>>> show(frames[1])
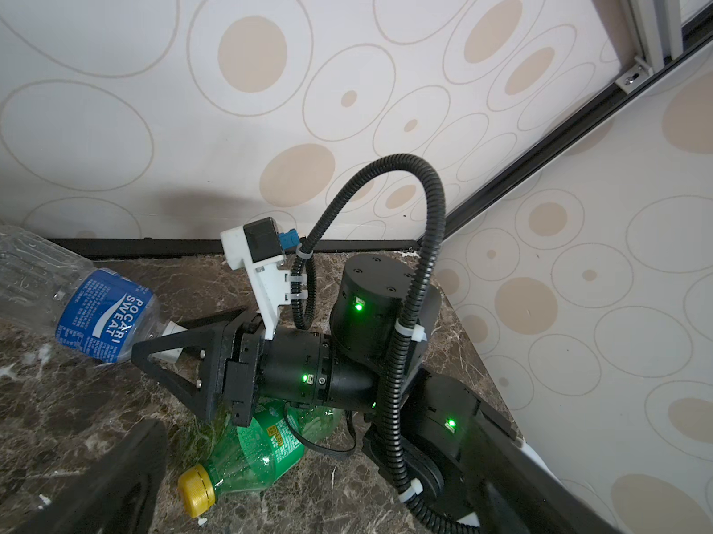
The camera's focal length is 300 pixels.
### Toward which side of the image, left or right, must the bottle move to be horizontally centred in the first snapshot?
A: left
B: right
B

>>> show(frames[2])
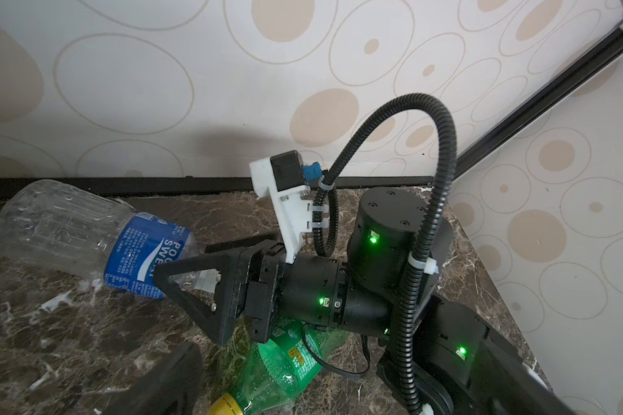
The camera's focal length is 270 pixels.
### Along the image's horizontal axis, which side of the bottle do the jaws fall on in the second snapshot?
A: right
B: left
A

